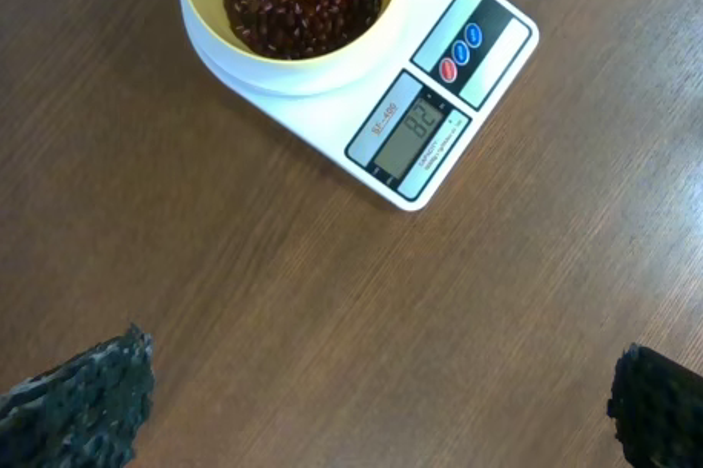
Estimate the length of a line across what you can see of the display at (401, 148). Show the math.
True span ≈ 5.1 cm
Endpoints: (385, 171), (432, 106)
Span in pixels = √((432 - 385)² + (171 - 106)²) = 80 px
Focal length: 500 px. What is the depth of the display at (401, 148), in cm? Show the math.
Distance = focal length × true span / span in pixels = 500 × 5.1 / 80 = 31.9 cm
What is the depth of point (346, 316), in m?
0.326
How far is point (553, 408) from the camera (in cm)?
32.2
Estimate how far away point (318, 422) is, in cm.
31.9
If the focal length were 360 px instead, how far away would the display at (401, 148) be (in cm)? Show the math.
Distance = focal length × true span / span in pixels = 360 × 5.1 / 80 = 22.9 cm
